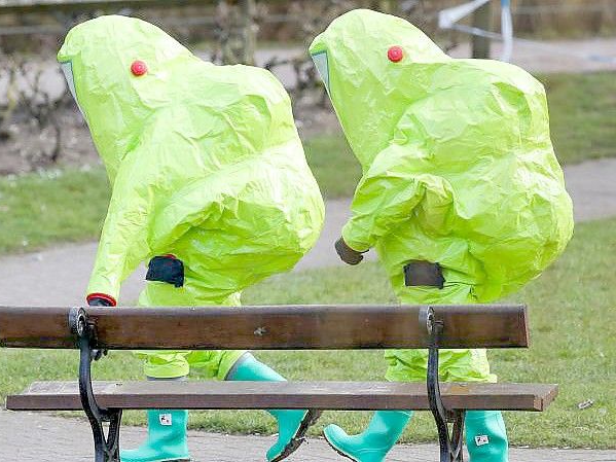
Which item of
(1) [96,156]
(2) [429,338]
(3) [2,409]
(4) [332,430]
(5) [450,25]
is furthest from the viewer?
(5) [450,25]

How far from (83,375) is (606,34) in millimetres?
30250

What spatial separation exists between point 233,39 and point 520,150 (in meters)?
17.4

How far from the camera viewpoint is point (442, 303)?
10741mm

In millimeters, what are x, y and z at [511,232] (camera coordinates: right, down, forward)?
(711, 4, 10557)

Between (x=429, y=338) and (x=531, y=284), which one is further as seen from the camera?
(x=531, y=284)

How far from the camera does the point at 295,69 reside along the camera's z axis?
94.9 ft

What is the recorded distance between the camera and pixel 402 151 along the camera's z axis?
1059cm

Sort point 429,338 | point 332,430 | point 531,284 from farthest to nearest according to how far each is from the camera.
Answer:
1. point 531,284
2. point 332,430
3. point 429,338

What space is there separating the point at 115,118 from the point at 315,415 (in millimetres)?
1349

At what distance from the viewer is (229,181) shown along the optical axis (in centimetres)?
1096

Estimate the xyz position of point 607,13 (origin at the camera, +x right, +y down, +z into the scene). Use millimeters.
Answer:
(3940, -2857, 39834)

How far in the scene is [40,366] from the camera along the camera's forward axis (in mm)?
14899

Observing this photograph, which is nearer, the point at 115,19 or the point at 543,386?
the point at 543,386

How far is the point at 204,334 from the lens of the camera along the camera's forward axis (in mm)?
9840

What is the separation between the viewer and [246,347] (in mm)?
9811

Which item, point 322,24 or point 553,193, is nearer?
point 553,193

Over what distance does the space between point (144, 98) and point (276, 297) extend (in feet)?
20.7

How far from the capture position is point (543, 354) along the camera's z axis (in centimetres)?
1516

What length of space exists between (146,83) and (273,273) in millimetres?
864

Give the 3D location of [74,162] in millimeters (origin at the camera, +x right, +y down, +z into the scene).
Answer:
(-1957, -578, 25305)

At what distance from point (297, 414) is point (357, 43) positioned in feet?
4.69

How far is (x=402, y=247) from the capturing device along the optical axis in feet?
35.5
